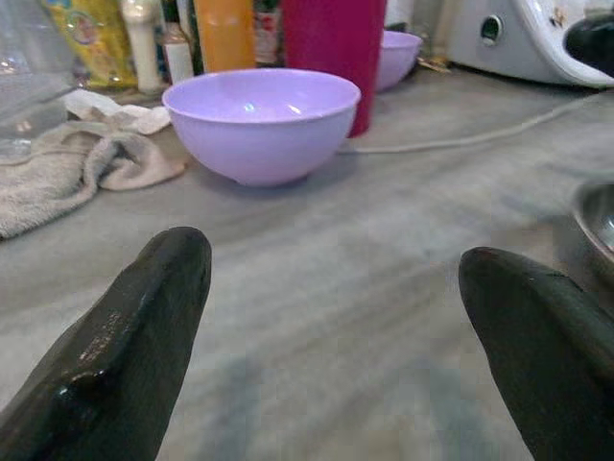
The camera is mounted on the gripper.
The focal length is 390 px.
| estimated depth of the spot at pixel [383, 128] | 40.0 centimetres |
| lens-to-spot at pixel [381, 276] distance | 20.8 centimetres |
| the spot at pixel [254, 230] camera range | 24.4 centimetres |
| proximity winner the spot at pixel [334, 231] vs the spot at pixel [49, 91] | the spot at pixel [334, 231] |
